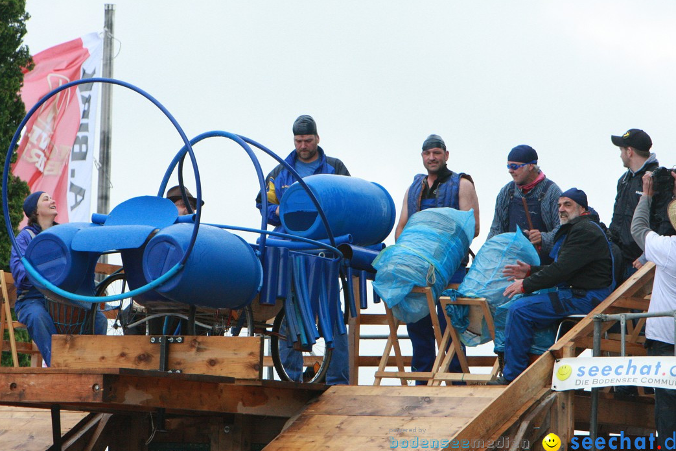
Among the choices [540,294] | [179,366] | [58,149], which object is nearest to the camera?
[179,366]

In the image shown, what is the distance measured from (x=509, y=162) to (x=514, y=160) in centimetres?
9

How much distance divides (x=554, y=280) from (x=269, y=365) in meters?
5.41

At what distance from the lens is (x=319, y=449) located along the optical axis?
12843 millimetres

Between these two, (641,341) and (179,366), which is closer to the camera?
(179,366)

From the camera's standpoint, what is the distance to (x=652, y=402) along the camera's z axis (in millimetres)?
15431

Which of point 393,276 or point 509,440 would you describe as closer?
point 509,440

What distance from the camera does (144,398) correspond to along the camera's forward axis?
1231 cm

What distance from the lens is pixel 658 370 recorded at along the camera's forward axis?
1210 centimetres

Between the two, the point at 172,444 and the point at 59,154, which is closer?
the point at 172,444

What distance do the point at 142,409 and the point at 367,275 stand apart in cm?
231

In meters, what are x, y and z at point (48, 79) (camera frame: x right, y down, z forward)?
(-4.59, -2.31, 32.14)

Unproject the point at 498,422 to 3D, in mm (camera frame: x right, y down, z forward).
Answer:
(994, 1214, 12528)

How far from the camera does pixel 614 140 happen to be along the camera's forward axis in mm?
15894

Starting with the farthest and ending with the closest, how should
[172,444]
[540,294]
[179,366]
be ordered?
[172,444] → [540,294] → [179,366]

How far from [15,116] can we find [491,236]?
18.0m

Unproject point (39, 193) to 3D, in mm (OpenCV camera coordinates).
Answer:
(-2443, -265, 16615)

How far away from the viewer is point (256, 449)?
16.7 meters

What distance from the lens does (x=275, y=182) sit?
17392 millimetres

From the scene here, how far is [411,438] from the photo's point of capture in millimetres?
12592

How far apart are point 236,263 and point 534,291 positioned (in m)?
3.15

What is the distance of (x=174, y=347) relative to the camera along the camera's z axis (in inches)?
495

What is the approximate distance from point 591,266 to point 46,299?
13.7 ft
